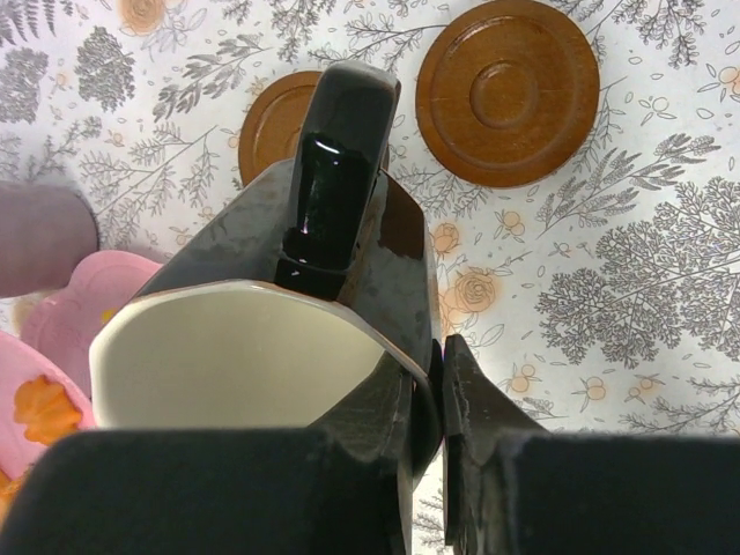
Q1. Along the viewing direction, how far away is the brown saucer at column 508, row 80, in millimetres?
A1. 298

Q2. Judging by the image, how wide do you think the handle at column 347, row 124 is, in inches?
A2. 0.6

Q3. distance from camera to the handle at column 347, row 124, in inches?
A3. 3.7

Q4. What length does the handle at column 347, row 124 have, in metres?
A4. 0.045

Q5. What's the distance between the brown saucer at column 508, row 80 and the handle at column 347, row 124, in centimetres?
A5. 23.1

